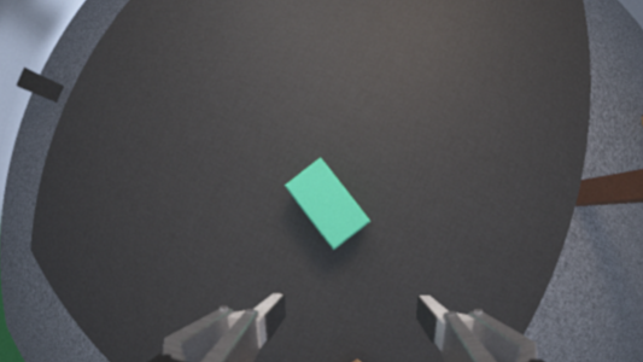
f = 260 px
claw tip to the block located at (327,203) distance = 89 millimetres
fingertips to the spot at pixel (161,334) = left by 236 millimetres, down by 91 millimetres and forward by 81 millimetres
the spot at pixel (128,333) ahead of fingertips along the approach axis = 80 millimetres
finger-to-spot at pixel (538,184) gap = 250 millimetres
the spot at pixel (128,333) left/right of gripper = left
